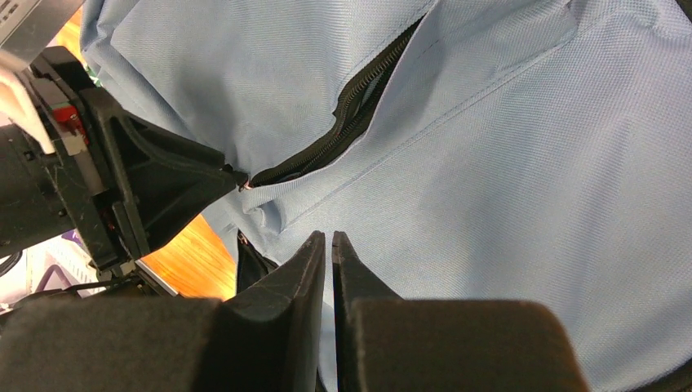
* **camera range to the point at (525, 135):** 0.165 meters
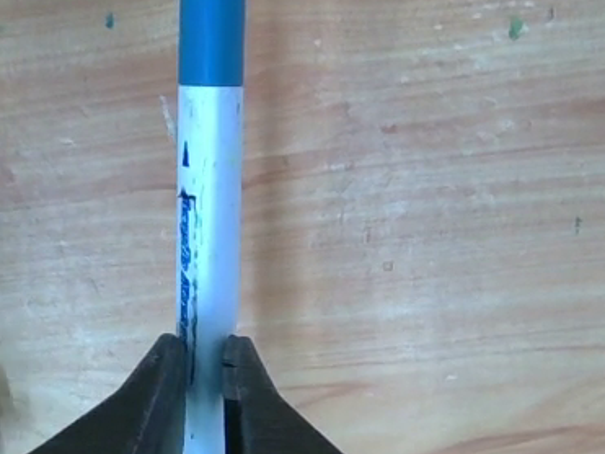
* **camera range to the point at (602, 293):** 0.200 meters
